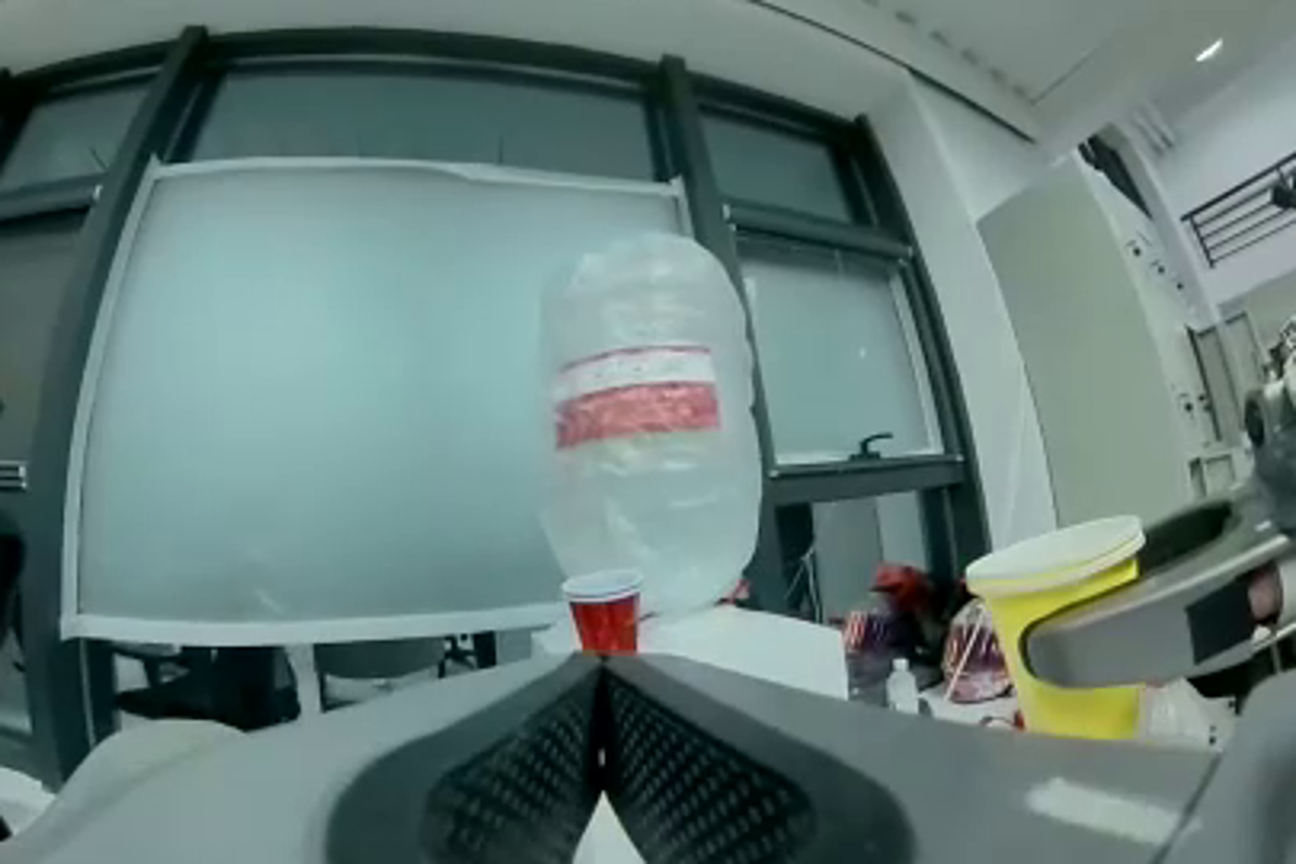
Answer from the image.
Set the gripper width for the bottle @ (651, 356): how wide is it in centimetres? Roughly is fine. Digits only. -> 24
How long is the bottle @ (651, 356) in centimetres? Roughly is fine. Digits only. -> 42
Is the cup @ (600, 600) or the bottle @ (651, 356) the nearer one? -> cup
